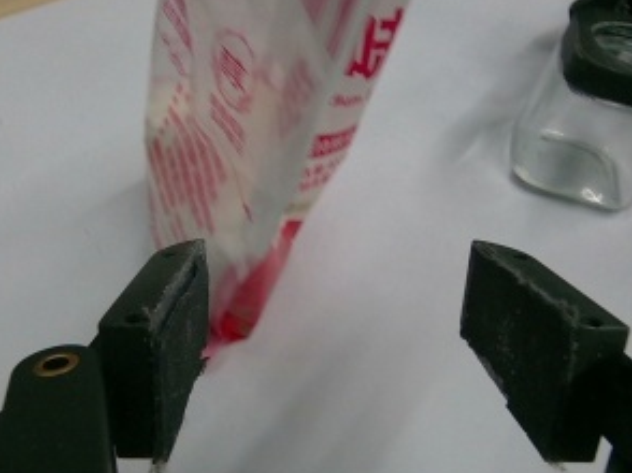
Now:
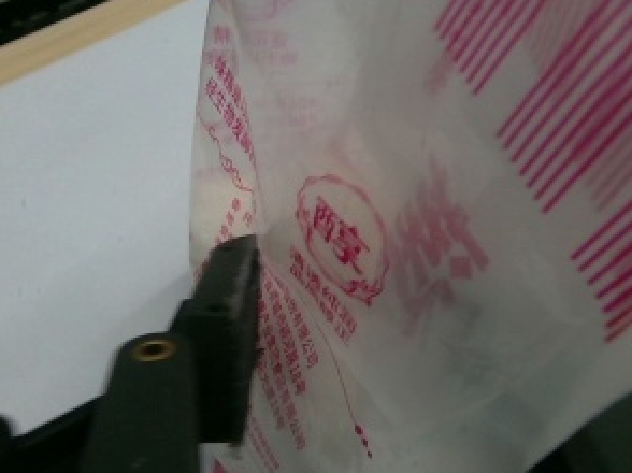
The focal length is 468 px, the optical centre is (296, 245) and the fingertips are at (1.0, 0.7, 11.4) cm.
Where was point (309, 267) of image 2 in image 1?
[220, 103]
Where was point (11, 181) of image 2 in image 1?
out of view
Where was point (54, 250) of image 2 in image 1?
[28, 159]
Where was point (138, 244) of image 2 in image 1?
[102, 157]
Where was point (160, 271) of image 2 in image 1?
[119, 179]
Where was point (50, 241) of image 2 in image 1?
[24, 152]
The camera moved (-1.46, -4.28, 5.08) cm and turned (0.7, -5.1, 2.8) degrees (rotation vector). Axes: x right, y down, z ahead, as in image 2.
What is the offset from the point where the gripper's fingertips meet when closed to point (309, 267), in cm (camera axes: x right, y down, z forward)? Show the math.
In image 1: (220, 103)
Lens distortion: small
Corrected for the turn = (220, 103) rotated by (-0.7, 5.1, -2.8) degrees = (256, 114)
Disparity in y = 114 - 267 = -153 px
Pixels from centre = 114 - 245 = -131 px
Depth = (focal length × move down - pixels from centre × move ahead) / disparity = (468 × (-4.28) - (-131) × 5.08) / (-153) = (-2003.04 - (-665.48)) / (-153) = -1337.56 / (-153) = 8.7 cm
Right of the camera = (x - centre x) × depth / focal length = (309 - 296) × 8.7 / 468 = 0.2 cm
Down from the camera = (y - centre y) × depth / focal length = (267 - 245) × 8.7 / 468 = 0.4 cm
From the fingertips = (right, down, depth) - fingertips = (0.2, 0.4, 8.7) - (1.0, 0.7, 11.4) = (-0.8, -0.3, -2.7) cm
If I closed now, would that point be between the fingertips? maybe
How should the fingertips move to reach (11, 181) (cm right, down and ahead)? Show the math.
In image 1: out of view, so can't triangulate
Estimated depth ≈ 25.2 cm
Right of the camera ≈ -15.5 cm
Down from the camera ≈ -3.5 cm
From the fingertips = (right, down, depth) - fingertips = (-15.5, -3.5, 25.2) - (1.0, 0.7, 11.4) = (-16.5, -4.2, 13.8) cm
If I closed now, would that point be between the fingertips? no
